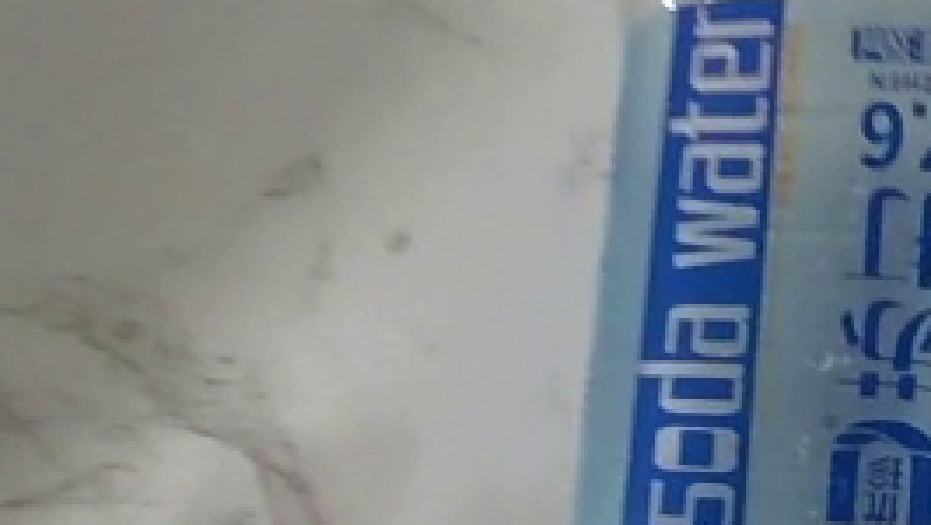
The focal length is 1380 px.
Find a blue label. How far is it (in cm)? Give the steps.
Position in the image: (684, 456)
Edges: (648, 271), (763, 280)
Apparent size = √((763 − 648)² + (280 − 271)²) = 115 px
True size ≈ 1.5 cm
Distance from the camera = focal length × true size ÷ apparent size = 1380 × 1.5 ÷ 115 = 18.0 cm
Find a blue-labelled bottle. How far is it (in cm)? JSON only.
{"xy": [792, 393], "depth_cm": 17.4}
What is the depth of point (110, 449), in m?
0.262
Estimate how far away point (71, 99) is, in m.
0.281
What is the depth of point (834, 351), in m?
0.174
